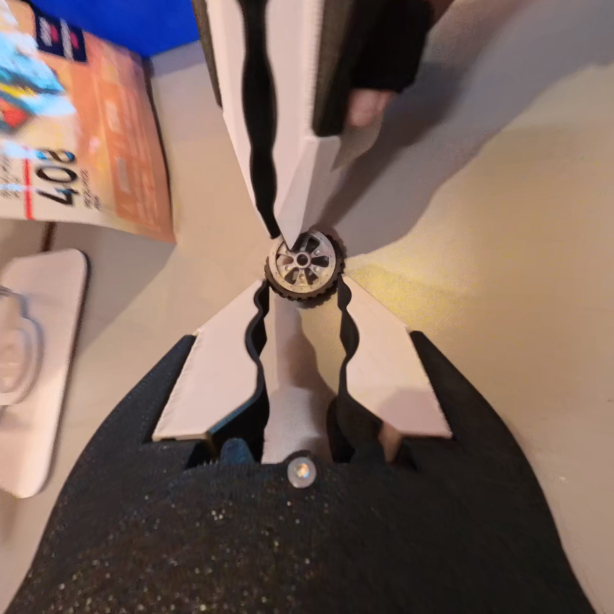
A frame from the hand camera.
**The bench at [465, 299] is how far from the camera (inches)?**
5.1

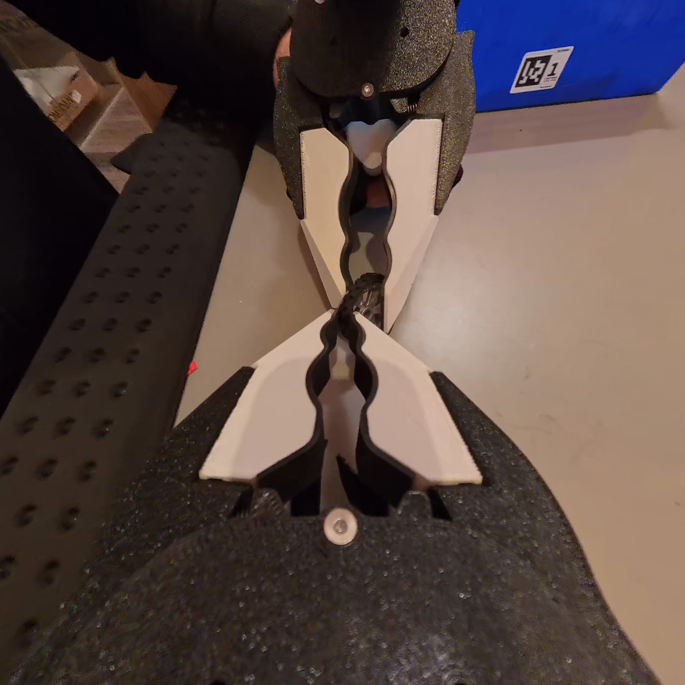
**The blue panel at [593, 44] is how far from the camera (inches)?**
9.5

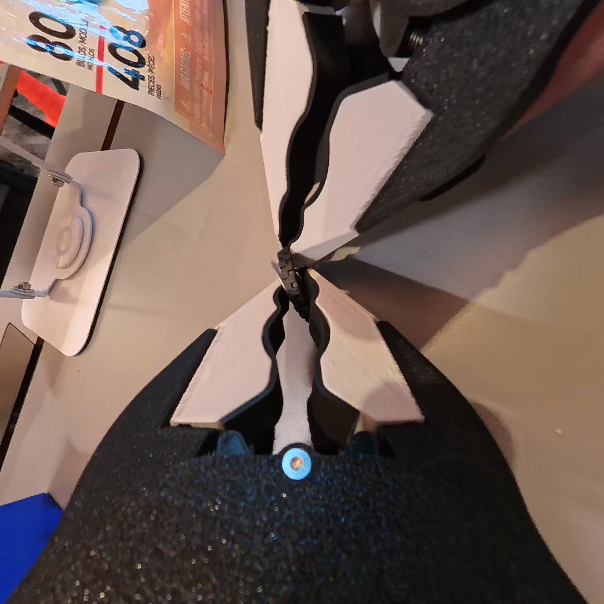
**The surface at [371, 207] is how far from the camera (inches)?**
3.2

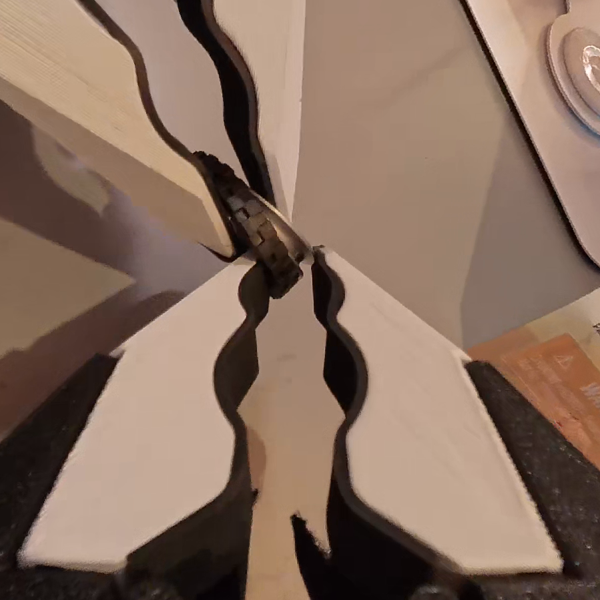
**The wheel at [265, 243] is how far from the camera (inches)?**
4.8

